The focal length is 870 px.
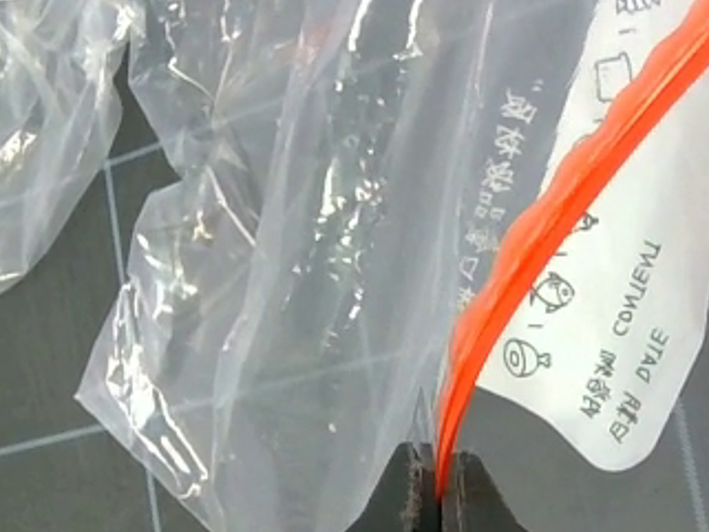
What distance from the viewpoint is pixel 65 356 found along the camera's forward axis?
0.380m

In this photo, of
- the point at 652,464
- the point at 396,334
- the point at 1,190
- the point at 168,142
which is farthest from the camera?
the point at 1,190

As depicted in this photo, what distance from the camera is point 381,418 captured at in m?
0.306

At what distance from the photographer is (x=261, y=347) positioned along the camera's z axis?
33.5 cm

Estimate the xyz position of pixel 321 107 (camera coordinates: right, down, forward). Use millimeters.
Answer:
(-11, -59, 337)

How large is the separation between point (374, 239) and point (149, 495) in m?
0.139

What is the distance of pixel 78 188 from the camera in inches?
15.23

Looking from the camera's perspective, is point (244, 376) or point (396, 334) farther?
point (244, 376)

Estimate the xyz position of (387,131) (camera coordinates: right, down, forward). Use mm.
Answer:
(13, -48, 324)

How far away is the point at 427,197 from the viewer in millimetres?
311

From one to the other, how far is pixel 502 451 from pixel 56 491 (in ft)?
0.646

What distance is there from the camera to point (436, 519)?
0.109 m

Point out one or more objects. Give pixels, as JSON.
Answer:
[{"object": "thin red-orange zipper", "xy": [679, 78]}]

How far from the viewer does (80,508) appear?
1.196 ft

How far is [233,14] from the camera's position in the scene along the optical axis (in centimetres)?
35.9

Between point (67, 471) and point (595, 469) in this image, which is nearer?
point (595, 469)

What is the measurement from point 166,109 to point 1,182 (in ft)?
0.269

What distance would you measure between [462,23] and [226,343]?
0.148 meters
